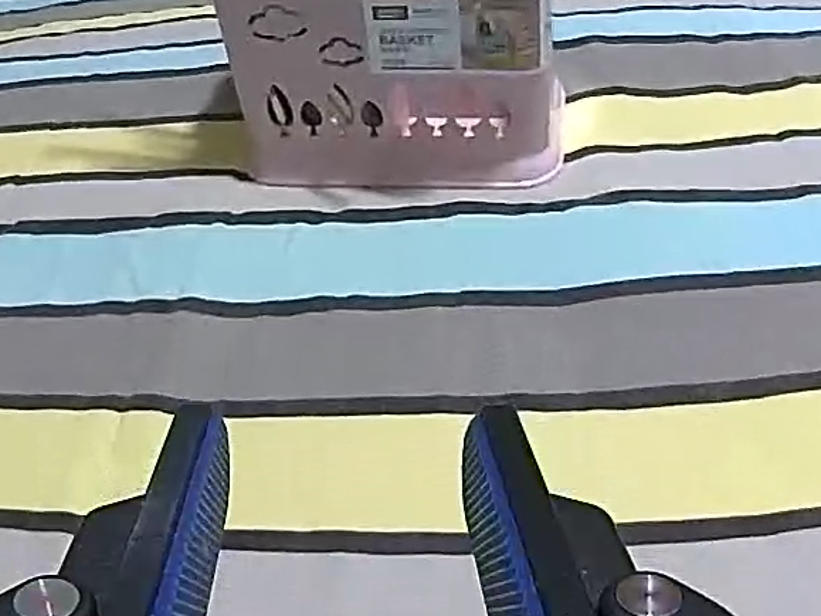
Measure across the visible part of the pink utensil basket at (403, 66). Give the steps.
Physical size ≈ 13.8 cm
Edges: (217, 14), (549, 1)
Size in the image = √((549 − 217)² + (14 − 1)²) = 332 px
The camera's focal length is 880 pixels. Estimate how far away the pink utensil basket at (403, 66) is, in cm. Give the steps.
Depth = focal length × physical size ÷ size in the image = 880 × 13.8 ÷ 332 = 36.6 cm
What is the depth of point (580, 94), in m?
0.43
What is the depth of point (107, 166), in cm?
43.1
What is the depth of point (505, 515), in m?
0.10
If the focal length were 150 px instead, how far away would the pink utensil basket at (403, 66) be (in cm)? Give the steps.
Depth = focal length × physical size ÷ size in the image = 150 × 13.8 ÷ 332 = 6.2 cm
